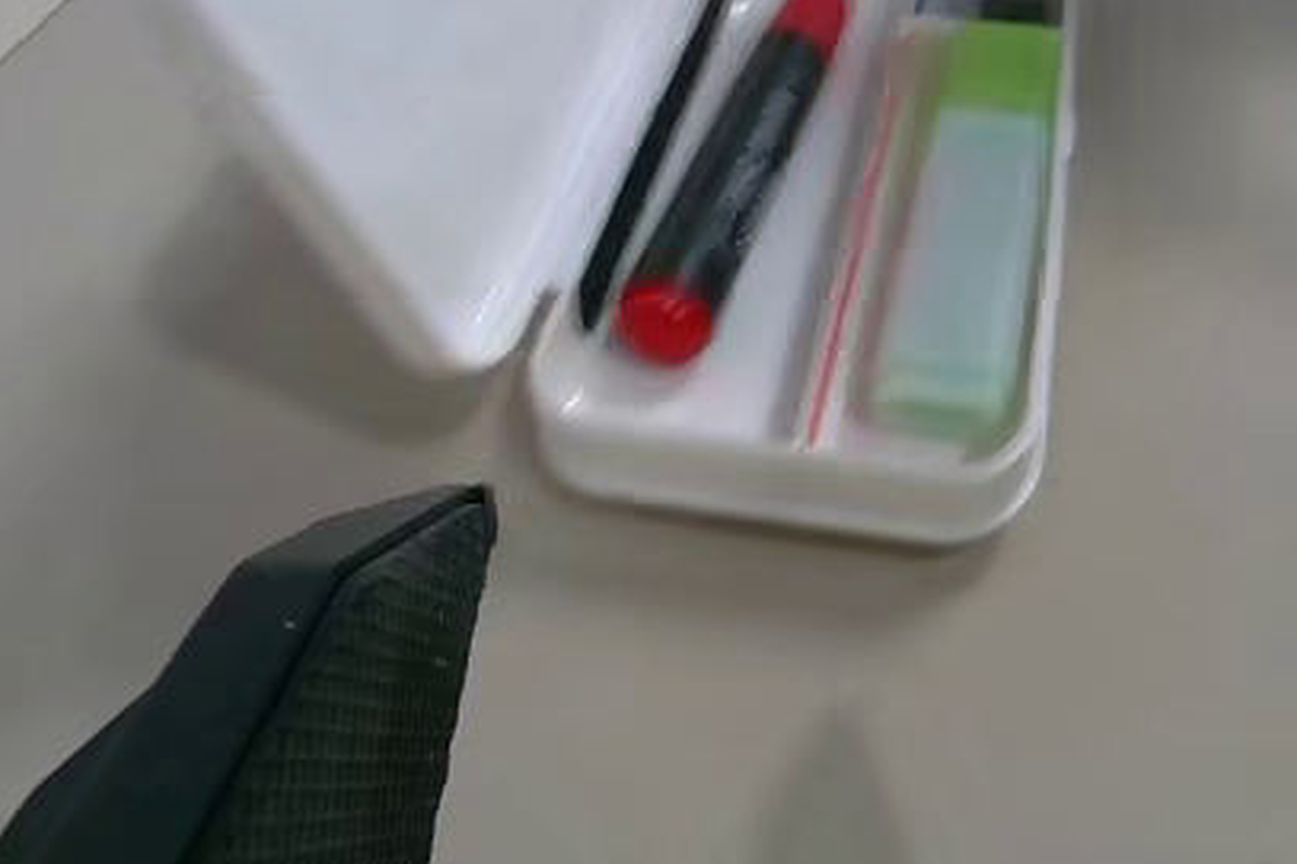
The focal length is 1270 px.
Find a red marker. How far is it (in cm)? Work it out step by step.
Location: (693, 259)
Opposite edges: (697, 150), (773, 183)
Size in the image = √((773 − 697)² + (183 − 150)²) = 83 px
Physical size ≈ 1.6 cm
Depth = focal length × physical size / size in the image = 1270 × 1.6 / 83 = 24.5 cm
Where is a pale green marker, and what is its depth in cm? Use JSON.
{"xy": [954, 339], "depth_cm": 22.4}
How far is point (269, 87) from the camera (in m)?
0.166
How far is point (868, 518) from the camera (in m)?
0.202
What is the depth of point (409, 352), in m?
0.192
